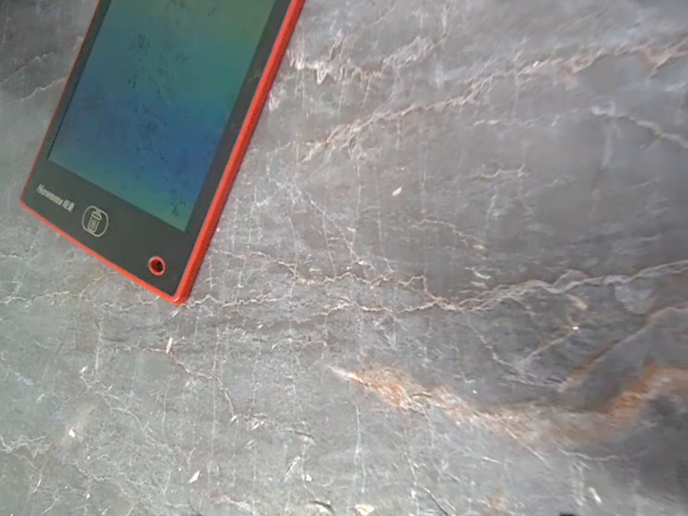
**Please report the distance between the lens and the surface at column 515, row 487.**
about 150 mm

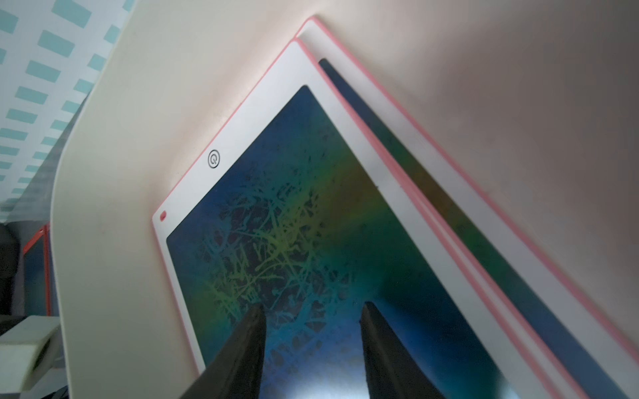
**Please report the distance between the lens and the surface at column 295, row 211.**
about 134 mm

